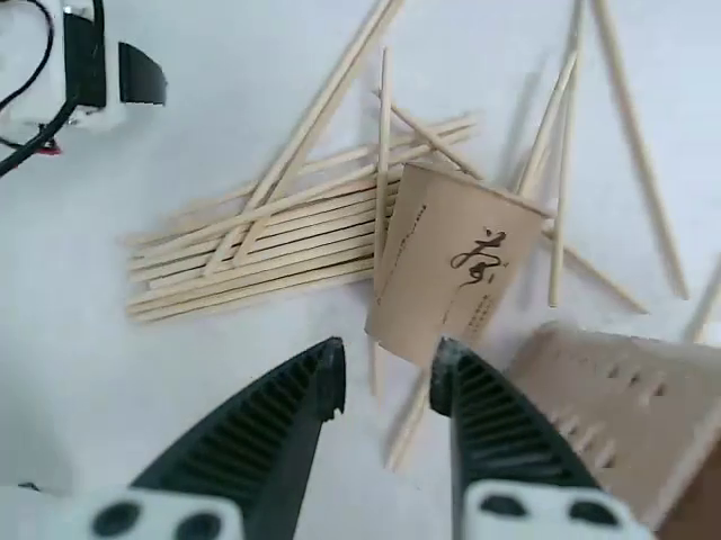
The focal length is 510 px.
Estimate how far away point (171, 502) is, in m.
0.072
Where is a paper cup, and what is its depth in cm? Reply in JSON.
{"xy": [452, 271], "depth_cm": 21.2}
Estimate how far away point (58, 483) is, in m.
0.282
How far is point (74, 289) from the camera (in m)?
0.283
